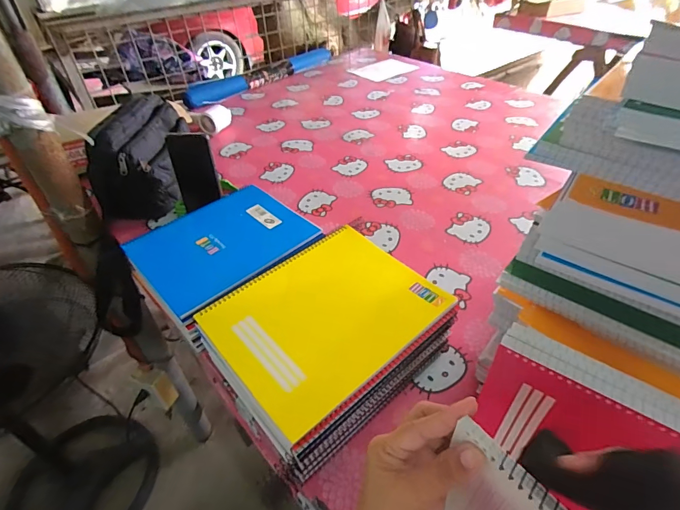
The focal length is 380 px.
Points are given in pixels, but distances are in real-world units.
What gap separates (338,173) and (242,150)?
0.895 feet

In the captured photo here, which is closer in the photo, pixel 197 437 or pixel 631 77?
pixel 631 77

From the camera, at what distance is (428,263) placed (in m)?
0.638

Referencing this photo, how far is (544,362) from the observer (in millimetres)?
292

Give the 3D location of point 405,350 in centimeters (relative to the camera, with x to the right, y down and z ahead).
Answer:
(7.3, 10.6, 42.6)

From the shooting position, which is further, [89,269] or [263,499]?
[263,499]

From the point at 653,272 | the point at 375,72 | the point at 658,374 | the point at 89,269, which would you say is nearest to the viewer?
the point at 653,272

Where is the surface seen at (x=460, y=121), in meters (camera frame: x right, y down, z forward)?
(0.326, -0.363, 1.039)

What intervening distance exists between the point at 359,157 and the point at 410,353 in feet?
1.935

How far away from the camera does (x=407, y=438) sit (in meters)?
0.264

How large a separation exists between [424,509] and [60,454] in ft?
4.873

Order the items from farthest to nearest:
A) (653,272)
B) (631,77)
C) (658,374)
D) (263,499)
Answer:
1. (263,499)
2. (658,374)
3. (653,272)
4. (631,77)

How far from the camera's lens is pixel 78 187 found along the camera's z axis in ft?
2.063

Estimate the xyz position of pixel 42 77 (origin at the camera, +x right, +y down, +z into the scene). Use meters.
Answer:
(-0.761, -0.455, 0.982)

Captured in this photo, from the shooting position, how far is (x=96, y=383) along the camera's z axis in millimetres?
1441

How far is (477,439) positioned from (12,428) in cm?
100.3

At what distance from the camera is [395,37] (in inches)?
65.27

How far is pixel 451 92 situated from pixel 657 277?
1.066 m

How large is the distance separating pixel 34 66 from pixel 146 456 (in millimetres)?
1131

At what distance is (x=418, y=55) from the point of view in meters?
1.667

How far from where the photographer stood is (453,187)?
2.649ft

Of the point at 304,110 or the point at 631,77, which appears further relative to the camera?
the point at 304,110

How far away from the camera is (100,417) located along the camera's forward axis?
4.407ft
